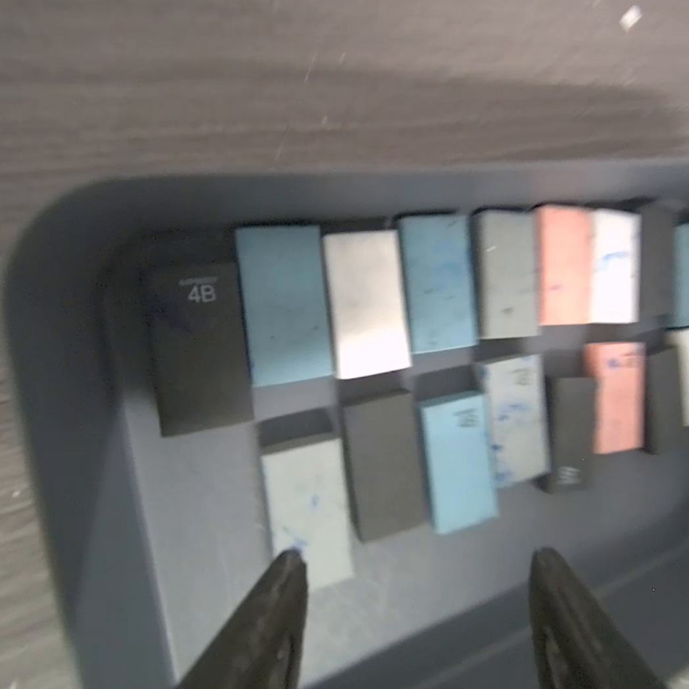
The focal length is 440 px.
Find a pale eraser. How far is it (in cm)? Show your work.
Position in the image: (308, 502)
Endpoints: (300, 446), (319, 588)
Size in pixels = sqrt((319 - 300)**2 + (588 - 446)**2) = 143 px
Actual size ~ 4.5 cm
Distance from the camera = focal length * actual size / size in pixels = 440 * 4.5 / 143 = 13.8 cm
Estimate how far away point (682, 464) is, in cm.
22.8
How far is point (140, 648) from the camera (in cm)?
12.1
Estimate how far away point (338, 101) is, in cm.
15.1
